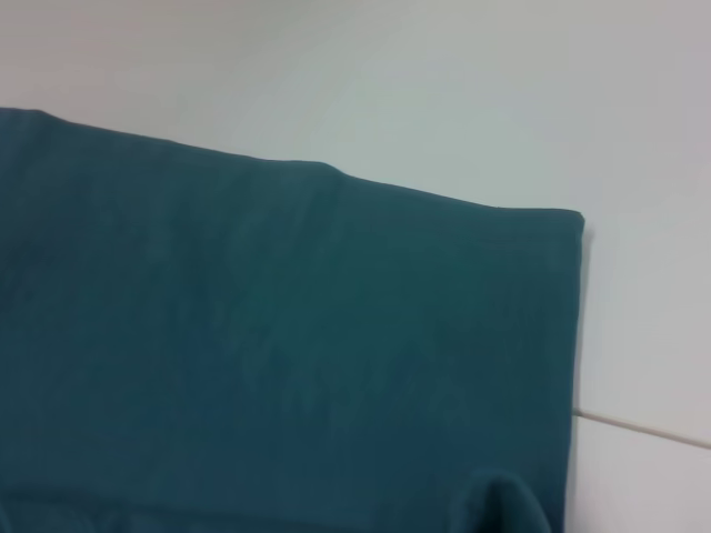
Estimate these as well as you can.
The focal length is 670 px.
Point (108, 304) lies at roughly 34.5 centimeters from the camera.
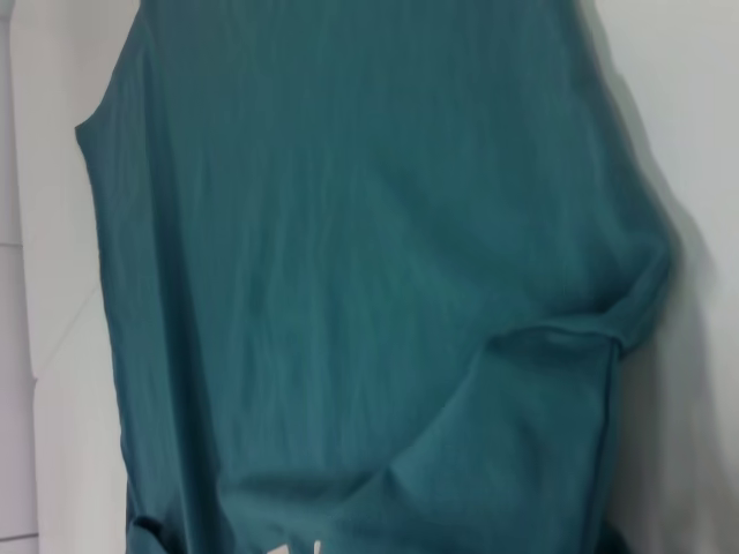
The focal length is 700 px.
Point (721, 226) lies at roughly 19.1 centimeters from the camera.
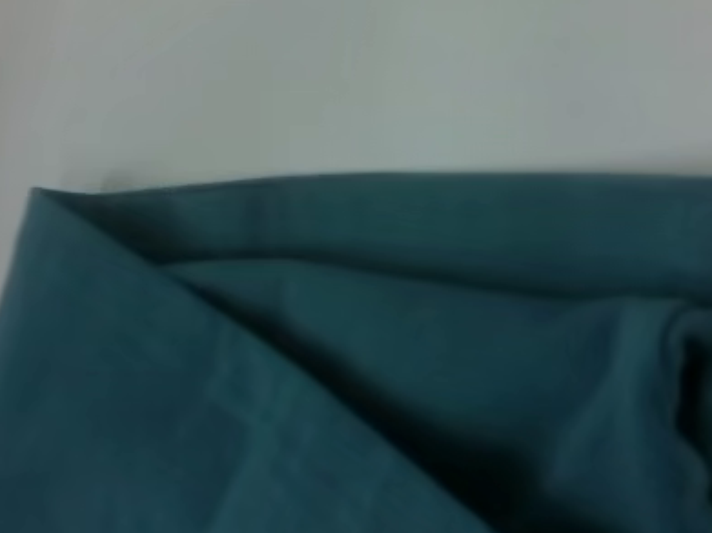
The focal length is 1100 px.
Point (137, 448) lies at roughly 31.6 centimeters from the camera.
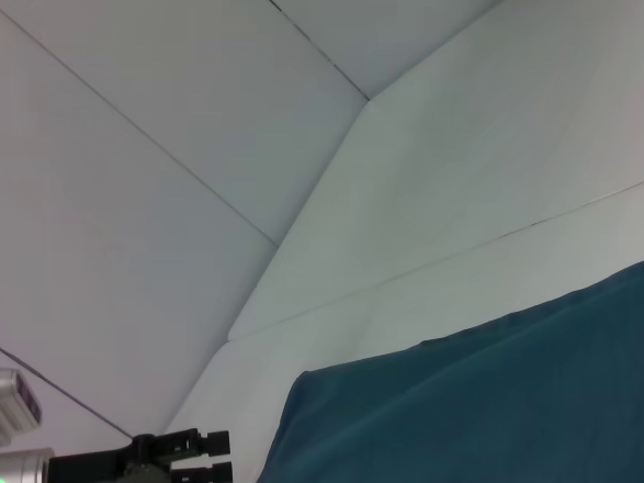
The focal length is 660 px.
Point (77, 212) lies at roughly 96.5 centimeters from the camera.
